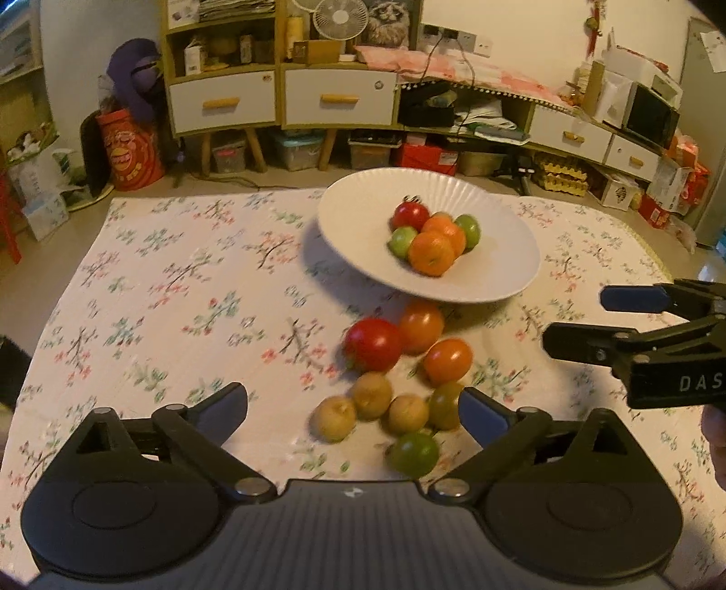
Prompt: Please compute the straight-line distance between the green fruit at (x=414, y=453) and the floral cloth at (x=187, y=297). Answer in cm. Use a full sentence.
Response: The floral cloth at (x=187, y=297) lies at a distance from the green fruit at (x=414, y=453) of about 21 cm.

Prompt: is the red tomato at (x=371, y=345) thinner than 1.7 cm across
True or false?
Response: False.

Prompt: Q: distance between the white plate at (x=356, y=208) and the tan round fruit at (x=371, y=392) in cm? Use a full sentence.
Response: A string stretched from the white plate at (x=356, y=208) to the tan round fruit at (x=371, y=392) would measure 19 cm.

